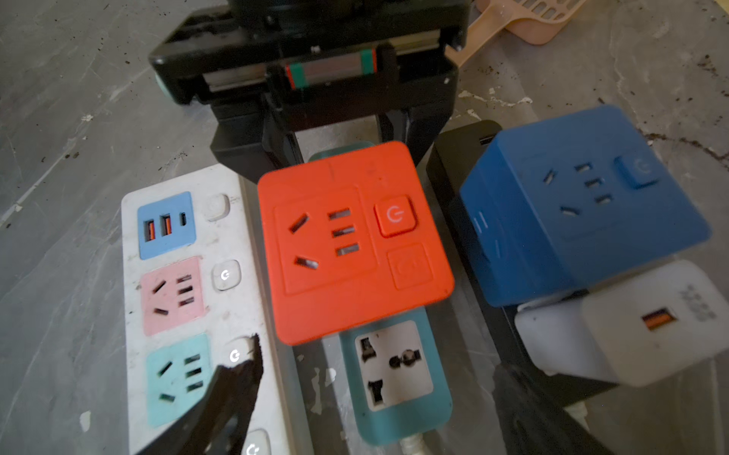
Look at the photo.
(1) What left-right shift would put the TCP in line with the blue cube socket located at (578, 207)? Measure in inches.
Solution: right 2.8 in
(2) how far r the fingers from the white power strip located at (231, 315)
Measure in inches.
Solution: 3.5 in
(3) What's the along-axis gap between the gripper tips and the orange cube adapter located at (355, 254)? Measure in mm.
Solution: 11 mm
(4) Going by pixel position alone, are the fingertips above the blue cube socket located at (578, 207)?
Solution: no
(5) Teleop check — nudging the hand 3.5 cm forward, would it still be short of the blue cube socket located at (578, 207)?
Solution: no
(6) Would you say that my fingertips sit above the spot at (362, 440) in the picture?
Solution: yes
